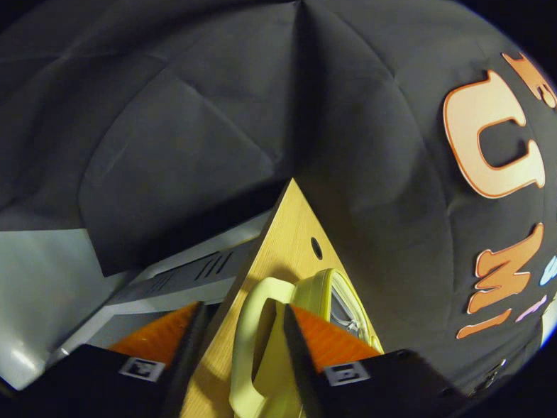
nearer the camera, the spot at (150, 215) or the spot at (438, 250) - The spot at (438, 250)
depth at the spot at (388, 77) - 36cm
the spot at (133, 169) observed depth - 48cm
